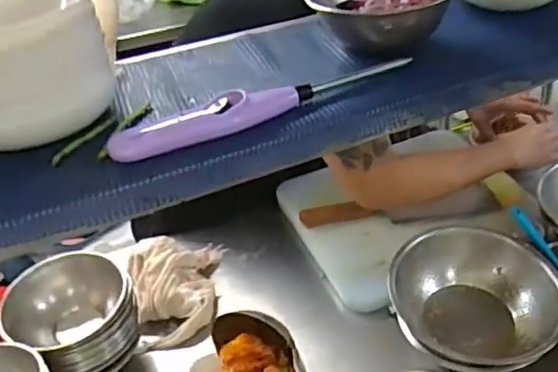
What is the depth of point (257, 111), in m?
0.53
